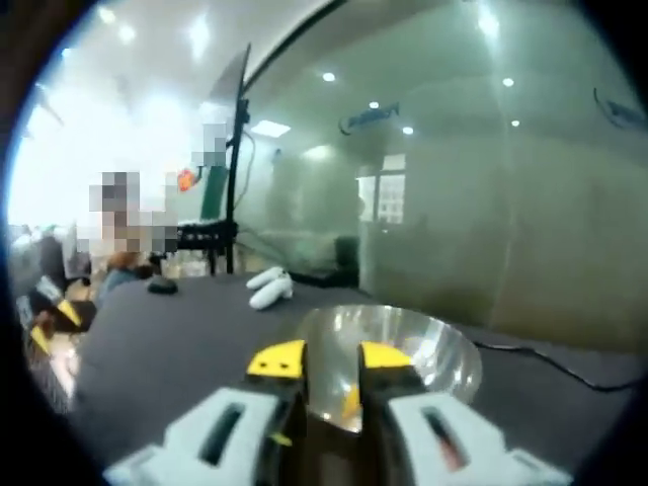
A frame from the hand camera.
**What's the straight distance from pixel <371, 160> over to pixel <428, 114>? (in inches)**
Roughly 8.8 inches.

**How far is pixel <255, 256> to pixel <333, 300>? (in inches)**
Roughly 34.8 inches.

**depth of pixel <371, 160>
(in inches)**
Roughly 23.3 inches.

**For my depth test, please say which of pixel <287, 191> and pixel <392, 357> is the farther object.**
Pixel <287, 191>.

